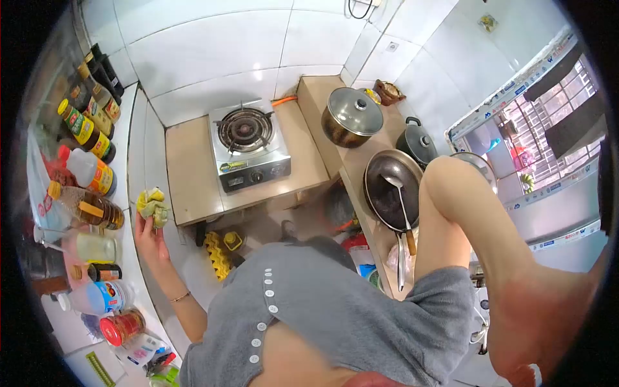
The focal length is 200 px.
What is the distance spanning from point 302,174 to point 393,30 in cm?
75.7

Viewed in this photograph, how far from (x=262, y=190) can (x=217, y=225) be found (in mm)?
437

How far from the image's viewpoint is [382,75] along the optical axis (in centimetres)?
87.1

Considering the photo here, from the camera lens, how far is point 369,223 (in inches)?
28.10

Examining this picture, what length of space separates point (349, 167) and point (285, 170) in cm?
25.7

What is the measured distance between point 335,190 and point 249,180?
0.551 metres

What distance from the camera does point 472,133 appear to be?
35.85 inches

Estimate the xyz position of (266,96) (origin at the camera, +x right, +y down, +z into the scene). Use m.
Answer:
(-0.227, -0.442, 0.895)

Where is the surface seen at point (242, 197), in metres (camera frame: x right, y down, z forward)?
(-0.286, 0.046, 0.772)

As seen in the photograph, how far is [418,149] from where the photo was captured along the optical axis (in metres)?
0.845

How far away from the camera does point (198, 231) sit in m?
0.842

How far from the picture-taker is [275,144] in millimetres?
779

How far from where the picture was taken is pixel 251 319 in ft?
0.614

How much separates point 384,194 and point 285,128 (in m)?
0.559

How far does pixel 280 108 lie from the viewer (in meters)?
0.978

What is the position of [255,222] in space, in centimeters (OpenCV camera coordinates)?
(-37.9, 24.5, 127.9)

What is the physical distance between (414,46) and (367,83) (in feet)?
1.068

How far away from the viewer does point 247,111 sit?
77.1 cm
